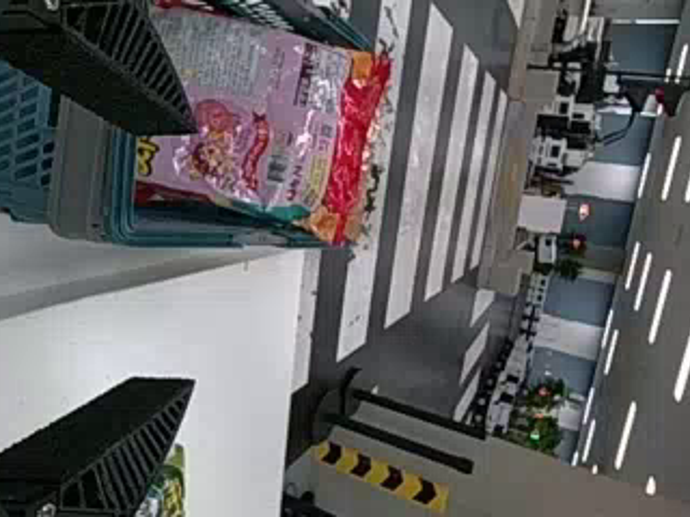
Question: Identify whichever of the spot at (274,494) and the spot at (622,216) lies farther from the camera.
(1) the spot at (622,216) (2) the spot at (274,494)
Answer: (1)

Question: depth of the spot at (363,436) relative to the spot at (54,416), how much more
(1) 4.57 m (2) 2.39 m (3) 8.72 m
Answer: (2)

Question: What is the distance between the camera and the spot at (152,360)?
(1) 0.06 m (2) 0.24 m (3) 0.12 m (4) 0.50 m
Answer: (4)

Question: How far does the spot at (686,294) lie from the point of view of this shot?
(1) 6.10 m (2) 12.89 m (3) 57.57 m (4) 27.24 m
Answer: (1)

